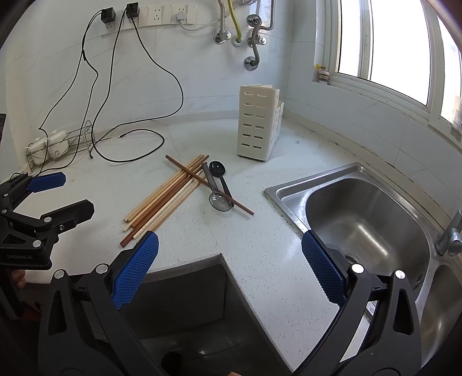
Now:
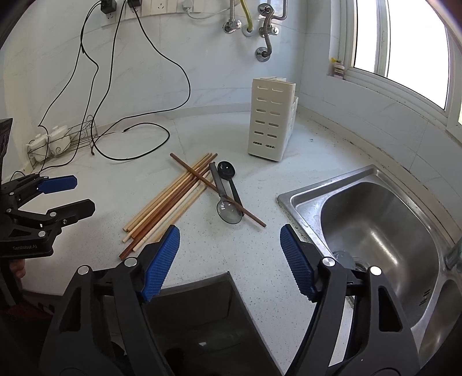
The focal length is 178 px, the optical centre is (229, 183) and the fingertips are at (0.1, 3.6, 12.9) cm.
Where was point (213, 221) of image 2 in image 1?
[206, 211]
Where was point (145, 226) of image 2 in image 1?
[144, 217]
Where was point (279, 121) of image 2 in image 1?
[265, 124]
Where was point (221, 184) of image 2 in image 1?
[212, 180]
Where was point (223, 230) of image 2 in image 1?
[215, 218]
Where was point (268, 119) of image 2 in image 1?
[254, 122]
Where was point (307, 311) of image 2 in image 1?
[297, 287]
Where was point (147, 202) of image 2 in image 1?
[145, 197]
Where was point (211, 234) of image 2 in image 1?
[204, 222]
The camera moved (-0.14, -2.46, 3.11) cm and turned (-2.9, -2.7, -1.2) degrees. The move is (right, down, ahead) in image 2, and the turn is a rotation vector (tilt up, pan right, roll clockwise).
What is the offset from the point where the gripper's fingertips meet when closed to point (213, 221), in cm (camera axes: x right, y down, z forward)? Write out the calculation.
Match in image 1: (206, 211)
Lens distortion: small
Corrected for the turn = (206, 211) rotated by (2.9, 2.7, 1.2) degrees = (214, 201)
Shift in y = 201 − 221 = -20 px
Pixels from centre = 201 − 183 = 18 px
Depth = (focal length × move down − pixels from centre × move ahead) ÷ shift = (178 × (-2.46) − 18 × 3.11) ÷ (-20) = (-437.88 − 55.98) ÷ (-20) = -493.86 ÷ (-20) = 24.7 cm
Right of the camera = (x − centre x) × depth ÷ focal length = (213 − 229) × 24.7 ÷ 178 = -2.2 cm
Down from the camera = (y − centre y) × depth ÷ focal length = (221 − 183) × 24.7 ÷ 178 = 5.3 cm
Offset = (right, down, depth) − fingertips = (-2.2, 5.3, 24.7) − (0.1, 3.6, 12.9) = (-2.3, 1.7, 11.8) cm
Would the fingertips close on that exact spot? no
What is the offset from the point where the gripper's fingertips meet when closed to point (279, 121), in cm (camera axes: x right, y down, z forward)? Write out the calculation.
Match in image 1: (265, 124)
Lens distortion: small
Corrected for the turn = (265, 124) rotated by (2.9, 2.7, 1.2) degrees = (276, 114)
Shift in y = 114 − 121 = -7 px, too small to triangulate
Depth ≈ 31.9 cm
Right of the camera ≈ 9.6 cm
Down from the camera ≈ -11.8 cm
Offset = (right, down, depth) − fingertips = (9.6, -11.8, 31.9) − (0.1, 3.6, 12.9) = (9.5, -15.4, 19.0) cm
Would the fingertips close on that exact spot? no
